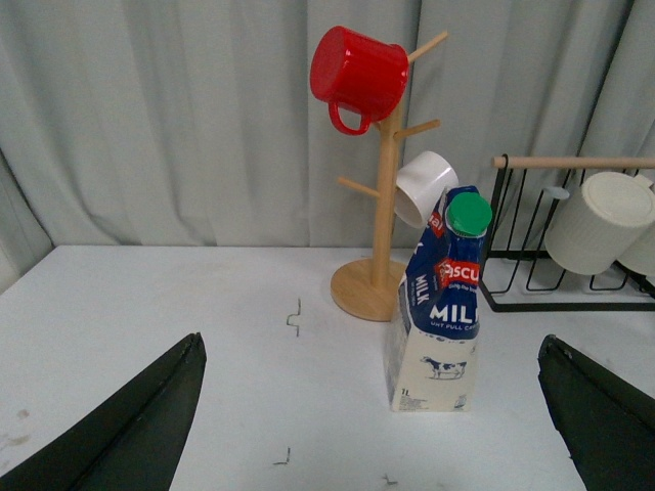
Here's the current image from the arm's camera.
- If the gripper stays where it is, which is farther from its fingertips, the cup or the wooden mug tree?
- The wooden mug tree.
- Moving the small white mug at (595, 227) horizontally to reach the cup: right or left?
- Left.
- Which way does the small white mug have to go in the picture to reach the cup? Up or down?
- Up.
